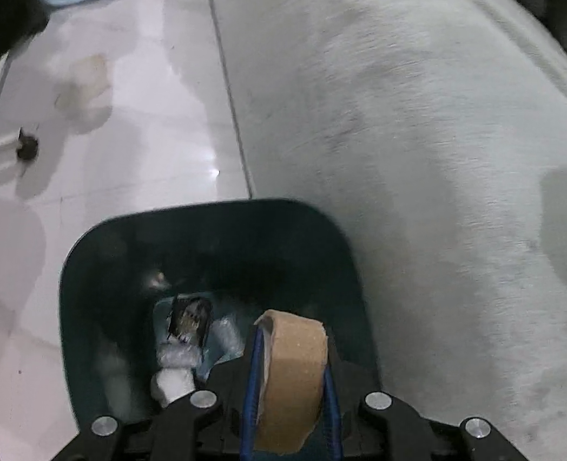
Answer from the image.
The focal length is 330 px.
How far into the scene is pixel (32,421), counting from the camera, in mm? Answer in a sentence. In this image, the depth of pixel (32,421) is roughly 347 millimetres.
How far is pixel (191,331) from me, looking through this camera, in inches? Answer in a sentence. Along the camera's viewing axis, pixel (191,331) is 17.5 inches out.
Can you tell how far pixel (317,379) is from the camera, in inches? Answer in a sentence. Measured from the camera, pixel (317,379) is 3.5 inches away.
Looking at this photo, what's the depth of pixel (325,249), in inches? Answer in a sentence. Along the camera's viewing axis, pixel (325,249) is 10.9 inches out.
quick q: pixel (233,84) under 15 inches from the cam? No.
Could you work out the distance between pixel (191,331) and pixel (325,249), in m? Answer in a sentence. Between pixel (191,331) and pixel (325,249), the distance is 0.266 metres.
